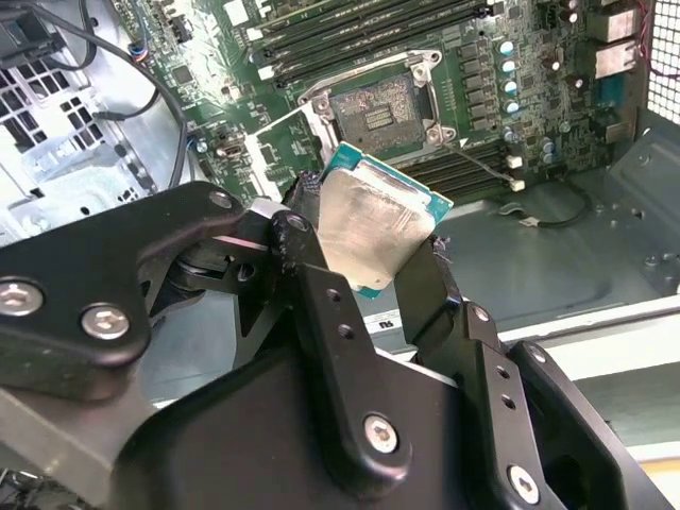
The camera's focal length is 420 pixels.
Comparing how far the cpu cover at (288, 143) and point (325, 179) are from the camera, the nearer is point (325, 179).
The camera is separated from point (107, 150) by 262 millimetres.
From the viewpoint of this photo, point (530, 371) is 107 millimetres away.
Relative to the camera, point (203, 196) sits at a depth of 102 millimetres.
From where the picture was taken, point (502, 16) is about 267 millimetres away.
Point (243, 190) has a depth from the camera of 344 millimetres.
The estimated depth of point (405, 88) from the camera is 291 millimetres.
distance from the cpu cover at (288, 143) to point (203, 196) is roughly 229 millimetres
